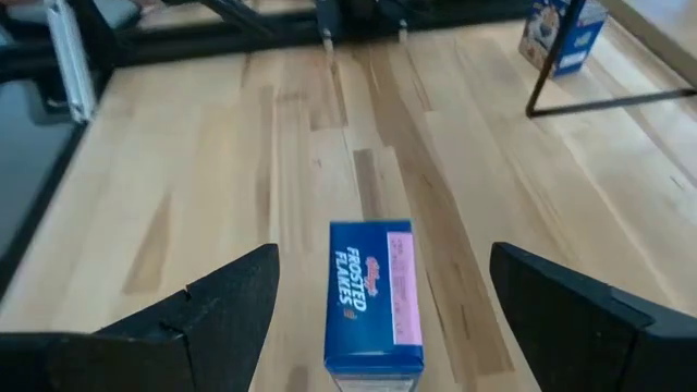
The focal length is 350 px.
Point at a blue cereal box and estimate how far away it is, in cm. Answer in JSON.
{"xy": [374, 346], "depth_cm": 14.6}
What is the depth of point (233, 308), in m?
0.076
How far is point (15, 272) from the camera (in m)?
0.316
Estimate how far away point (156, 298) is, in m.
0.294
